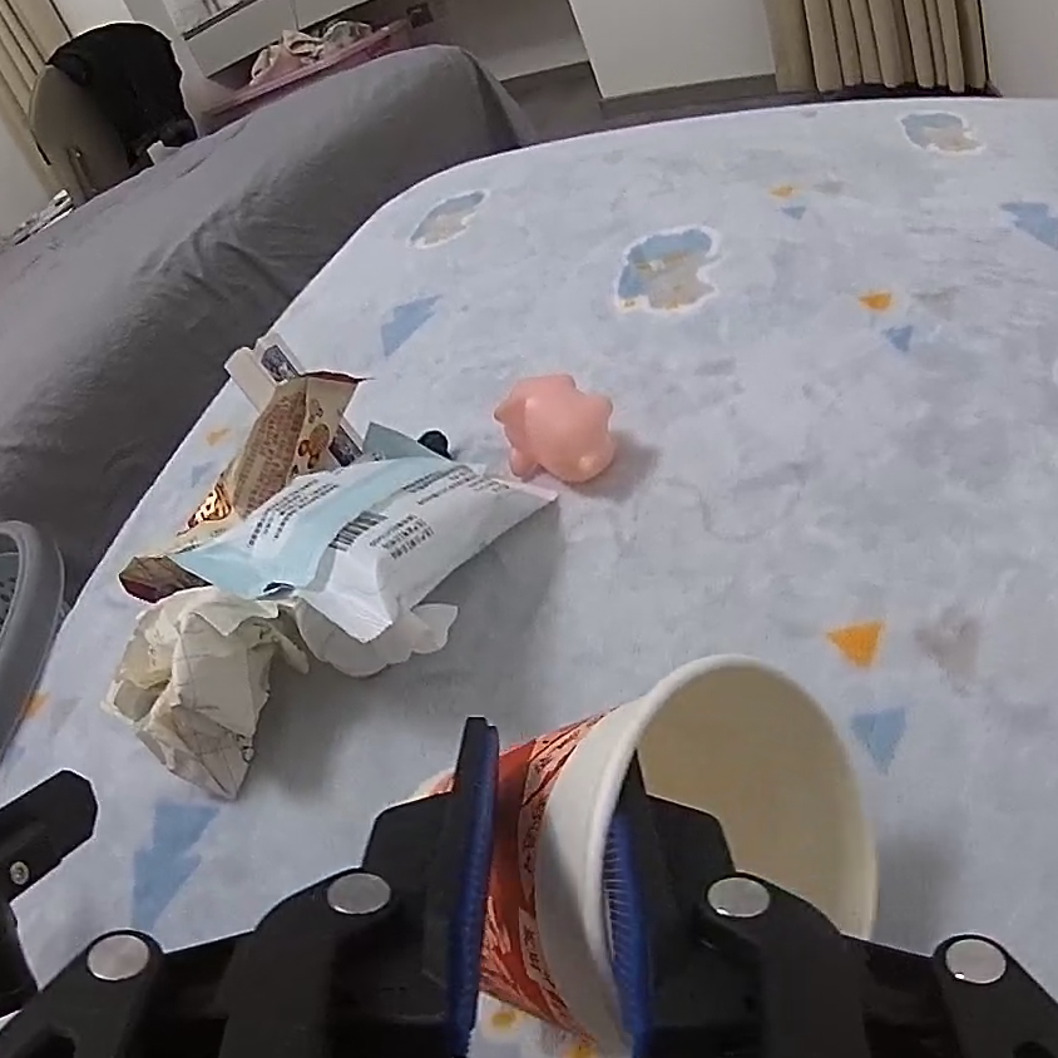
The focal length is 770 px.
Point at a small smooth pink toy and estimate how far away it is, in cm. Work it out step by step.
Position in the image: (555, 426)
Edges: (549, 374), (558, 478)
Apparent span = √((558 − 549)² + (478 − 374)²) = 104 px
Real span ≈ 3.8 cm
Depth = focal length × real span ÷ apparent span = 770 × 3.8 ÷ 104 = 28.1 cm
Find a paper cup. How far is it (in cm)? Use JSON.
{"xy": [723, 737], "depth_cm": 13.6}
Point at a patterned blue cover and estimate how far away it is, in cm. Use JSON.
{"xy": [1029, 426], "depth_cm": 22.7}
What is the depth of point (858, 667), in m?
0.20
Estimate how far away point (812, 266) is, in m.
0.33
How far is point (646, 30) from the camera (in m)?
1.68
